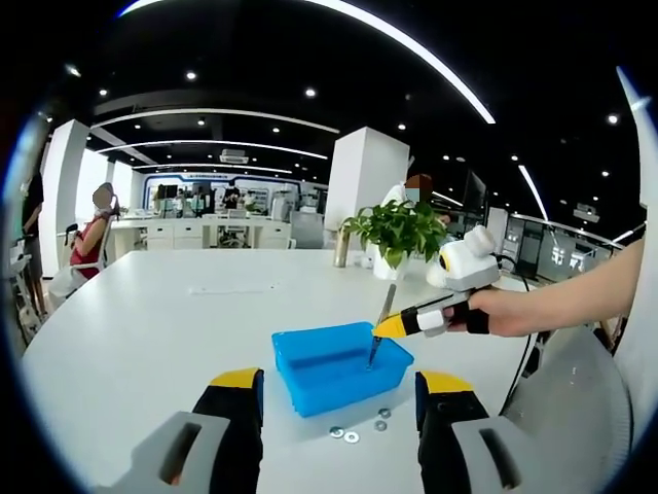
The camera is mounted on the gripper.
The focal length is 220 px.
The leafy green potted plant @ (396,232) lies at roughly 0.68 meters from the camera.
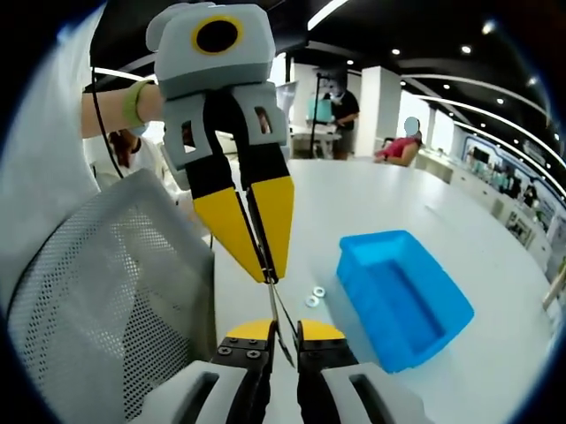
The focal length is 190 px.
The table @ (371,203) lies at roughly 0.43 meters from the camera.
